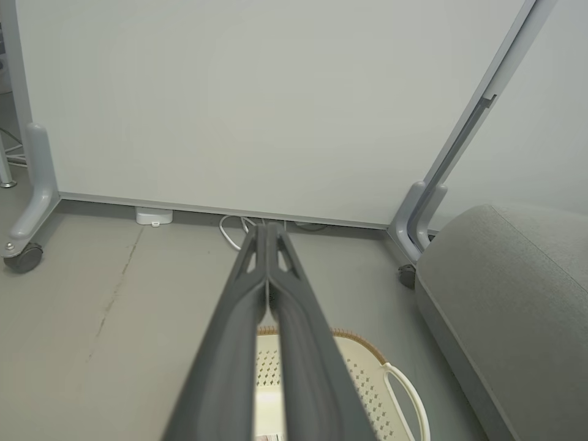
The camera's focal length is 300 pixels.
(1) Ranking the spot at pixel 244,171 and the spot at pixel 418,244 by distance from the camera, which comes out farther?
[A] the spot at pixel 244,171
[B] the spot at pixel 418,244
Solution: B
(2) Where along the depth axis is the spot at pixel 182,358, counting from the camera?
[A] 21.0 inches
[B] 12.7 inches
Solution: A
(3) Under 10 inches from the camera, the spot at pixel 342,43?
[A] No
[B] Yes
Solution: A
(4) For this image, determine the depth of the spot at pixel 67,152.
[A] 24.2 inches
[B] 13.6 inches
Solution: A
